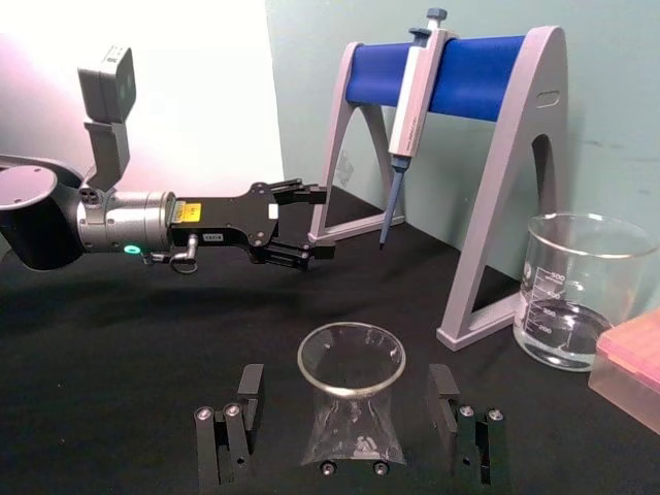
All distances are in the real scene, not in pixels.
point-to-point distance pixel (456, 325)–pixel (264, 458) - 20.4 centimetres.
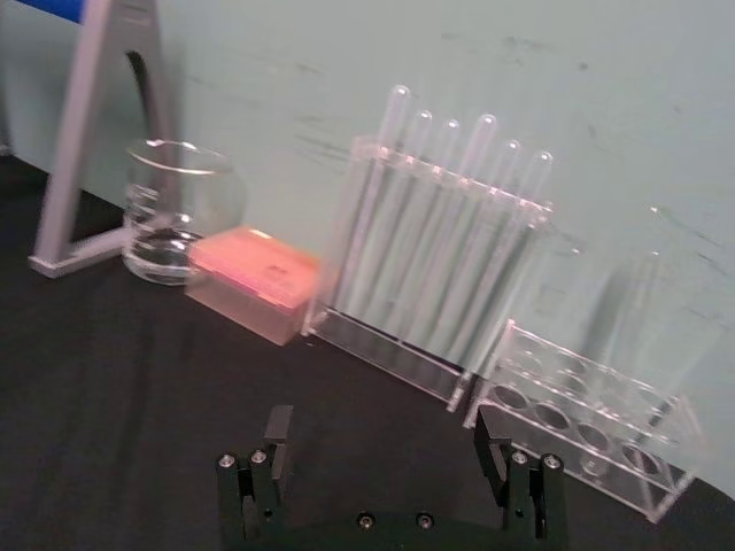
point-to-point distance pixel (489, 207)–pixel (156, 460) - 30.4 centimetres.
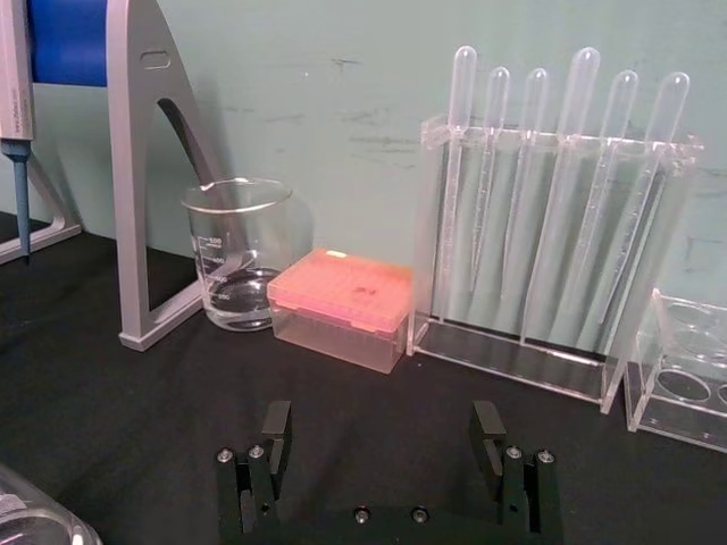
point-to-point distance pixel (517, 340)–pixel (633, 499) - 15.2 centimetres.
